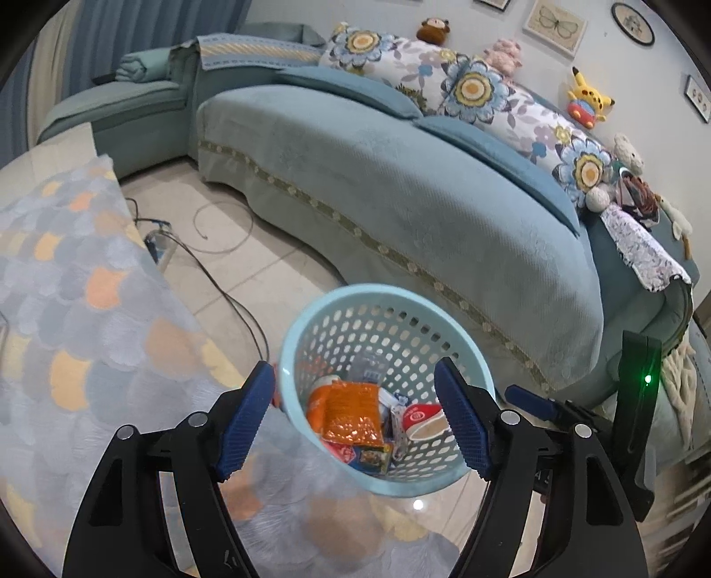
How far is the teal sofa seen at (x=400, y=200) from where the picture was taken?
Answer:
The teal sofa seen at (x=400, y=200) sits about 579 millimetres away.
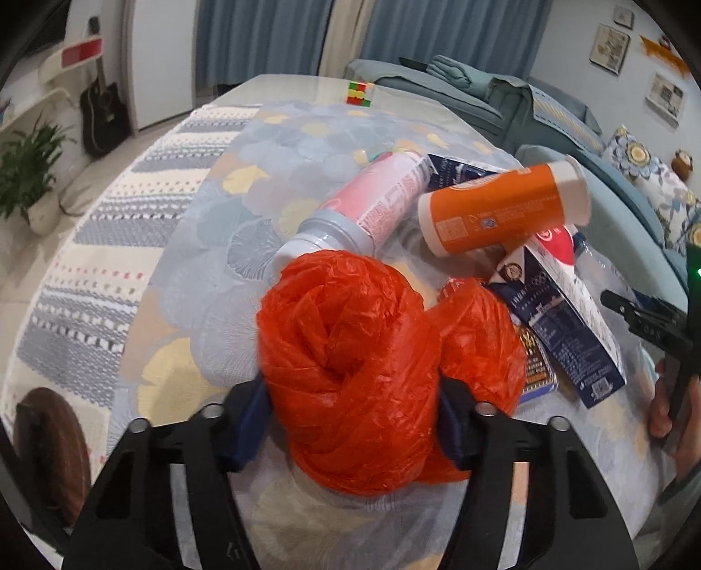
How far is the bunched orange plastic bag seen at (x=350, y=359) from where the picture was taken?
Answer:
The bunched orange plastic bag seen at (x=350, y=359) sits about 84 millimetres away.
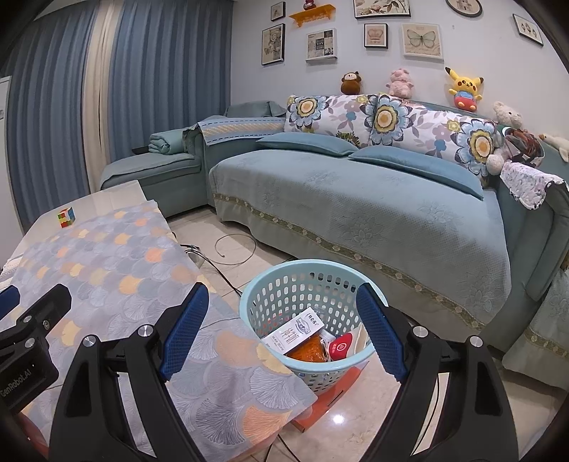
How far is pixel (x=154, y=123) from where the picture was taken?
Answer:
Pixel (x=154, y=123) sits about 1822 millimetres away.
